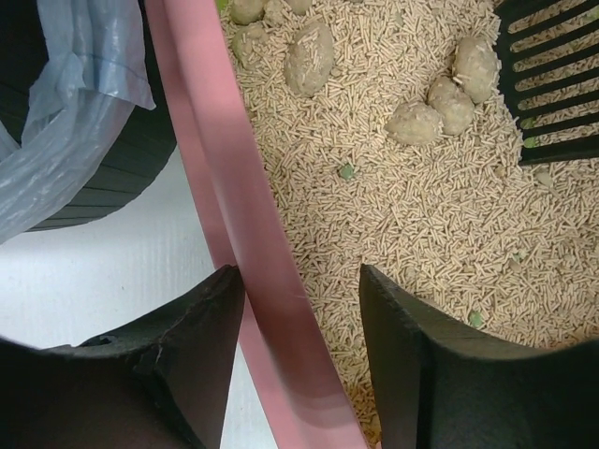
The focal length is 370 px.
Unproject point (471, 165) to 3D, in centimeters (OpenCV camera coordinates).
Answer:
(10.0, -3.7, 21.3)

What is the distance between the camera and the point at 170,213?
0.238 m

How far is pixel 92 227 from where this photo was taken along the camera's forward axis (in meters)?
0.241

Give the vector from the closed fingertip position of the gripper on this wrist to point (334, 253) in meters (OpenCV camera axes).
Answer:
(0.019, -0.005, 0.050)

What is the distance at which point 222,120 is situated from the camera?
0.334 feet

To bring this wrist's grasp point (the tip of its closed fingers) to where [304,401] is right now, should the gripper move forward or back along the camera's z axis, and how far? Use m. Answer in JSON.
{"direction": "back", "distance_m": 0.027}

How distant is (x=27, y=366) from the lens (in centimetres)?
3.8

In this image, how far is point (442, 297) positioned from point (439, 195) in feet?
0.194

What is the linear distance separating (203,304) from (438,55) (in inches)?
7.51

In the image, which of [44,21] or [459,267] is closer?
[44,21]

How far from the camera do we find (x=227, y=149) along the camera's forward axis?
0.103 meters

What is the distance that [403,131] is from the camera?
0.660 ft

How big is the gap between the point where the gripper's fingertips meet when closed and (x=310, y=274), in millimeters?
49

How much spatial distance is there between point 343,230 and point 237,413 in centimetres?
13.8

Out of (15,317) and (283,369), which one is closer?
(283,369)

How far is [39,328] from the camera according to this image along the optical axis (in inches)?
9.39

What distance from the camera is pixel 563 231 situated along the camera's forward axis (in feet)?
0.734

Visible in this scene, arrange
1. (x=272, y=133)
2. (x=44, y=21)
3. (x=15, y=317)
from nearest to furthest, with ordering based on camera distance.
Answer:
(x=44, y=21) < (x=272, y=133) < (x=15, y=317)

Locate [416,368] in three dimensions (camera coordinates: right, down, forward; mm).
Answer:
(24, 28, 74)

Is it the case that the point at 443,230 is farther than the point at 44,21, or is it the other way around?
the point at 443,230

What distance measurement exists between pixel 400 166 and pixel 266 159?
0.245ft

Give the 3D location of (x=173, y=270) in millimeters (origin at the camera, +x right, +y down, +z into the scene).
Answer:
(-82, 28, 237)

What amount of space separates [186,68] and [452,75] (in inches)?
6.50

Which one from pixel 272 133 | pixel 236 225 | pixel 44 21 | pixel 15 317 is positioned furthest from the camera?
pixel 15 317

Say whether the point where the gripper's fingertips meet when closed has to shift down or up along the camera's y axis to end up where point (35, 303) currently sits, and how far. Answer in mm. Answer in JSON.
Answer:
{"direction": "down", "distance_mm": 32}

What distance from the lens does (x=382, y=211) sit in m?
0.205

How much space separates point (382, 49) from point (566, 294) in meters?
0.182
